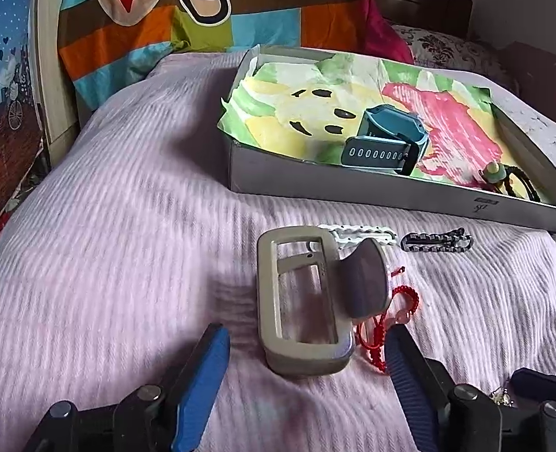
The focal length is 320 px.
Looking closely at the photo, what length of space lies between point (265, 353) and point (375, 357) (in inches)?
1.95

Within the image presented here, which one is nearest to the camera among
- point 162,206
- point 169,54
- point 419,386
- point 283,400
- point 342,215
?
point 419,386

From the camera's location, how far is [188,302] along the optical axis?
0.415 ft

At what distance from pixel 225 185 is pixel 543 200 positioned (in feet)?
1.051

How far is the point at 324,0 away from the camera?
1.100 metres

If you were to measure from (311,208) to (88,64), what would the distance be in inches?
47.52

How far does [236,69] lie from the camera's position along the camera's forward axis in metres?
0.355

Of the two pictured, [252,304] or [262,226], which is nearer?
[252,304]

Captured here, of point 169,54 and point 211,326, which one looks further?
point 169,54

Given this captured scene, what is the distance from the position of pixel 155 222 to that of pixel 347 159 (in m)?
0.107

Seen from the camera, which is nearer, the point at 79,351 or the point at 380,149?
the point at 79,351

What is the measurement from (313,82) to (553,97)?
124.2 cm

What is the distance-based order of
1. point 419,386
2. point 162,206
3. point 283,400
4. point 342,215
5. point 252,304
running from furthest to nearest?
point 342,215
point 162,206
point 252,304
point 283,400
point 419,386

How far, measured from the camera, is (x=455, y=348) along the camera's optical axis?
0.139 m

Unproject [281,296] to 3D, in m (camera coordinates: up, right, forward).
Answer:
(-0.032, 0.001, 0.144)

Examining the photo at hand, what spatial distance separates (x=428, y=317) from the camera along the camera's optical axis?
0.150m

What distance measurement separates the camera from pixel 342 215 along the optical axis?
19.2 centimetres

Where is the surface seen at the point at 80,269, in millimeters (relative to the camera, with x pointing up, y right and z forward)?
(-17, -85, 118)

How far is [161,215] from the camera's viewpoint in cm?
15.8

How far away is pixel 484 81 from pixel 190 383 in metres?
0.650

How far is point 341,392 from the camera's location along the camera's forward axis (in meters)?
0.115

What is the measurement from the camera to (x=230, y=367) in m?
0.112

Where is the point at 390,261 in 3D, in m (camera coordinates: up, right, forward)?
(-0.019, 0.062, 0.171)
